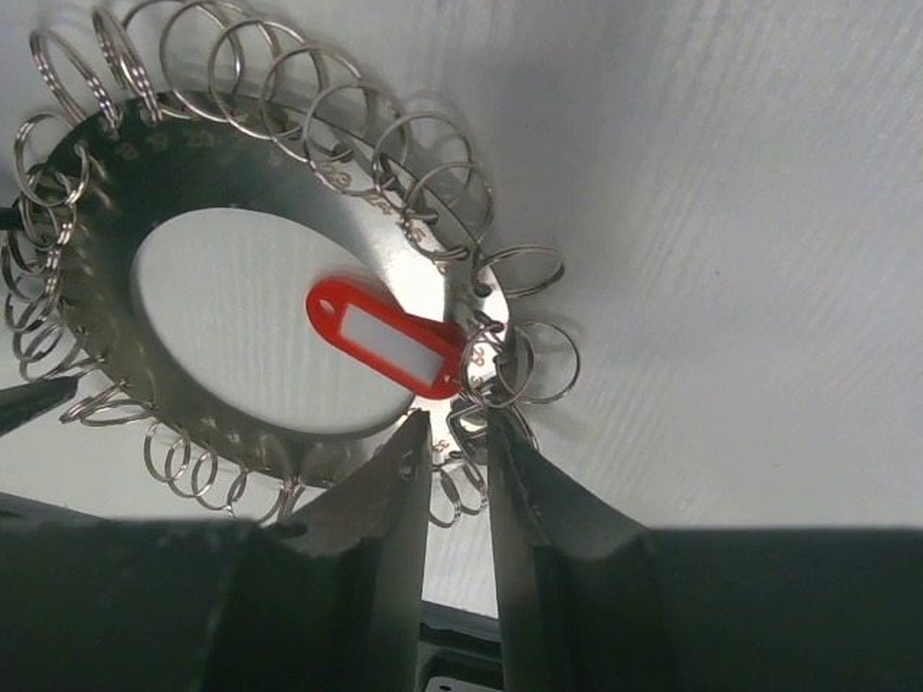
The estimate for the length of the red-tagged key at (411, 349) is forty-six millimetres.
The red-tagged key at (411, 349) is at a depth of one hundred fifty-four millimetres.
